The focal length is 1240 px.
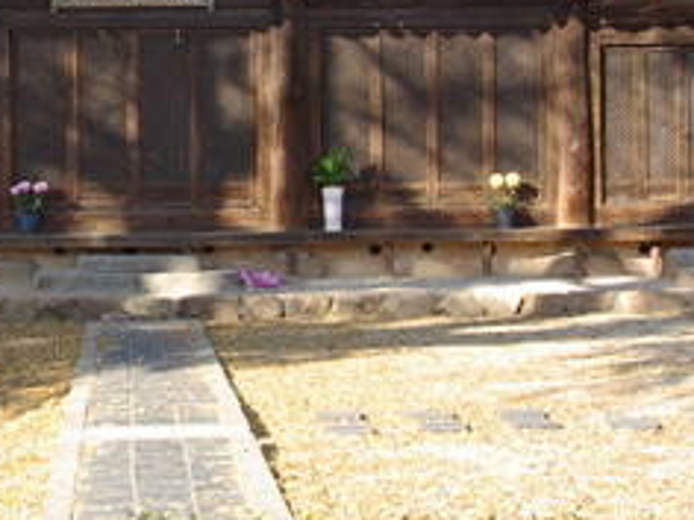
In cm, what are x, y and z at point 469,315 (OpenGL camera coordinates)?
(98, -44, -1080)

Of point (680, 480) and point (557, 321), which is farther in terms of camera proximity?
point (557, 321)

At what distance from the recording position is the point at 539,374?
8.38 m

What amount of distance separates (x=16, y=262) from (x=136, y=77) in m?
2.03

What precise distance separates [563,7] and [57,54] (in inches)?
182

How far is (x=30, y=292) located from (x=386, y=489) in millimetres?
5478

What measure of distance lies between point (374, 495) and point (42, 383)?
117 inches

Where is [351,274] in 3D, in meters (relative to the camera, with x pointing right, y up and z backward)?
(0.02, -0.12, -11.62)

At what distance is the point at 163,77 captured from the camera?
11148 mm

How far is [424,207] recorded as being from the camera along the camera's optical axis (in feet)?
38.4

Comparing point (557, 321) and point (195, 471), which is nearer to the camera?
point (195, 471)

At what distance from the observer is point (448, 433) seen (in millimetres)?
6853

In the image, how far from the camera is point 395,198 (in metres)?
11.7

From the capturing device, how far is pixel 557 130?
1172 cm

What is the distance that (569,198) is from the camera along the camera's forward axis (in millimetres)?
11744

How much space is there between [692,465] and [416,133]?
5.72 meters

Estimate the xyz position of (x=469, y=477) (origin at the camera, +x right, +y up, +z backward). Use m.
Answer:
(0.53, -0.98, -6.05)

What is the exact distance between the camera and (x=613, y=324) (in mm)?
10383

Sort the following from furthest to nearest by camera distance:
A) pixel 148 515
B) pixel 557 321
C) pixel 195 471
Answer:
pixel 557 321
pixel 195 471
pixel 148 515

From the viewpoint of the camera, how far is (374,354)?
905 centimetres

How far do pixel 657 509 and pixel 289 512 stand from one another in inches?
63.3

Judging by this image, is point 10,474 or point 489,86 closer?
point 10,474

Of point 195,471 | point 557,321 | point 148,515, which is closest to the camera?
point 148,515
